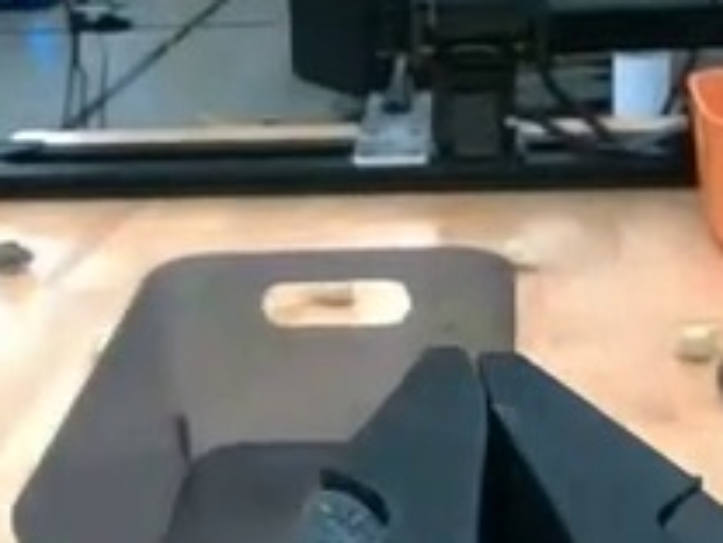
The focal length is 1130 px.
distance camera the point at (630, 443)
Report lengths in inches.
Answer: In camera coordinates, the point at (630, 443) has a depth of 3.3 in.
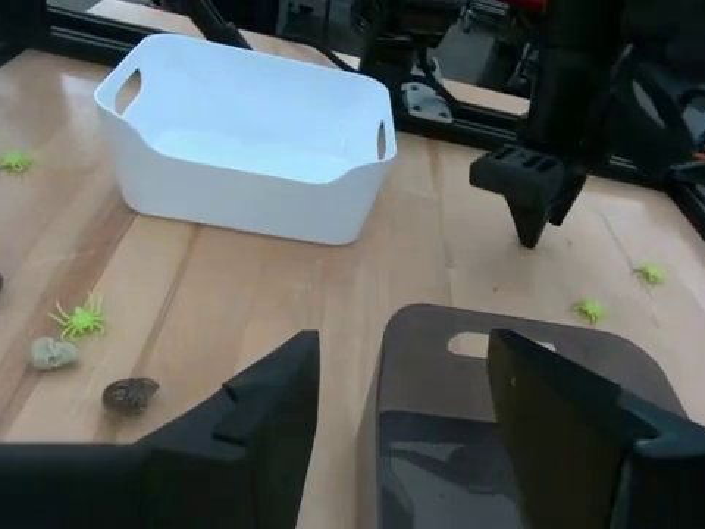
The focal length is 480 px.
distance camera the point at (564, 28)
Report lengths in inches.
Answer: In camera coordinates, the point at (564, 28) has a depth of 11.9 in.
